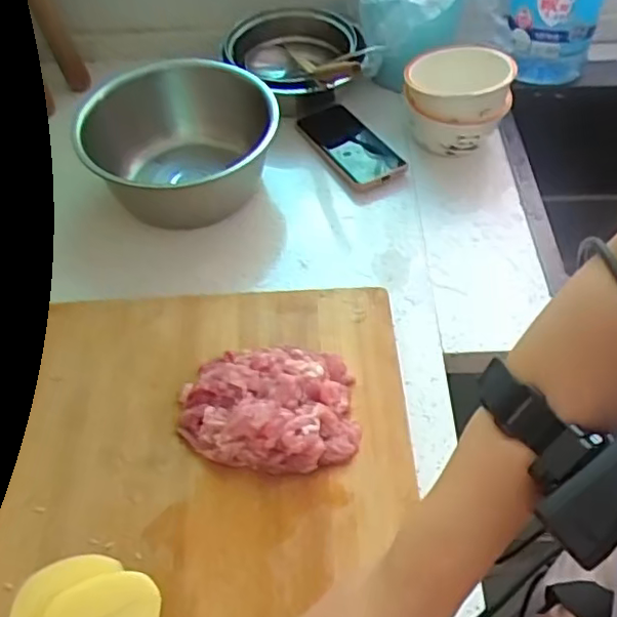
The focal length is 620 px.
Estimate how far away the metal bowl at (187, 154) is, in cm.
72.9
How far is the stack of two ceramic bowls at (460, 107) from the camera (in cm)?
76.9
